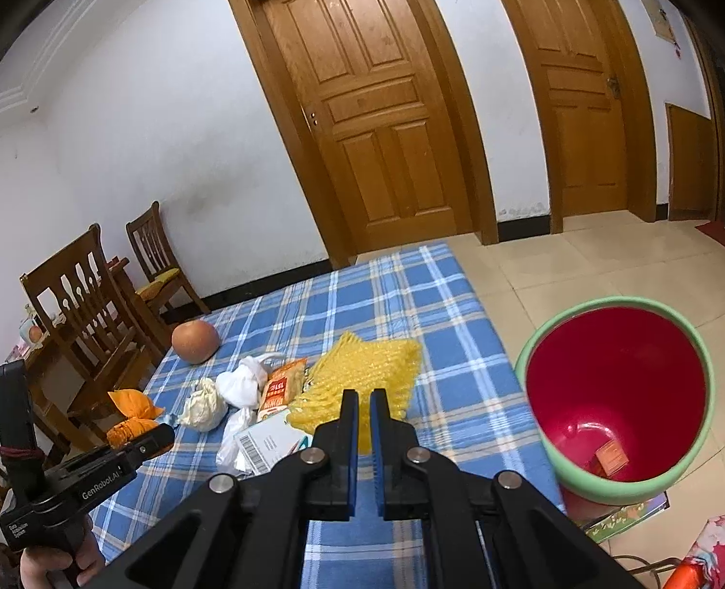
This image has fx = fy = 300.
| camera range to point (215,234) (mm) | 1662 |
| camera range to point (551,360) (mm) | 310 |
| camera range to point (432,378) (mm) | 258 |
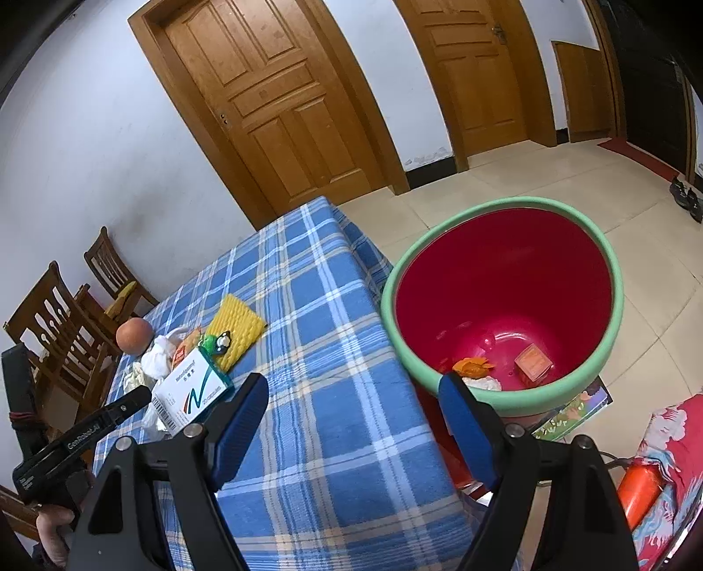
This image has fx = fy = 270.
| camera range to point (501,115) (mm) | 1407 |
| camera range to point (386,221) (mm) | 1416 |
| camera range to point (516,208) (mm) | 259 |
